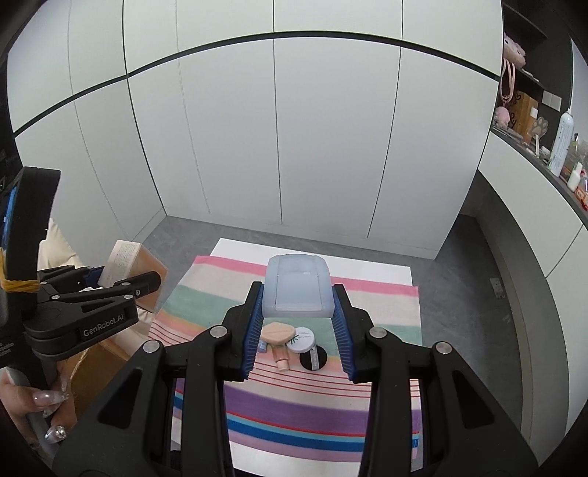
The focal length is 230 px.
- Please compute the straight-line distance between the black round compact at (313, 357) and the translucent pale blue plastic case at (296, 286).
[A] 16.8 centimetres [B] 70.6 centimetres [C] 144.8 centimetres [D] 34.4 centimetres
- [D]
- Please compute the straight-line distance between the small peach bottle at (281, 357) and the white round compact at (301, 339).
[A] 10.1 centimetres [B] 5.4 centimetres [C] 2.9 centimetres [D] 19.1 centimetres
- [B]
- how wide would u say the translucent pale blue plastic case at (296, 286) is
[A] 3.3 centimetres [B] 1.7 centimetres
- [A]
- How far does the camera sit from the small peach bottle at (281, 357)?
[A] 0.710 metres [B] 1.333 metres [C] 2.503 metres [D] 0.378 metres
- [D]
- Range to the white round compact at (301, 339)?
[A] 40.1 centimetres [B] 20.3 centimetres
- [A]
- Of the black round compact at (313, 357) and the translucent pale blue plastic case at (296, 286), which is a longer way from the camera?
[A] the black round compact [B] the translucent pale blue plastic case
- [A]
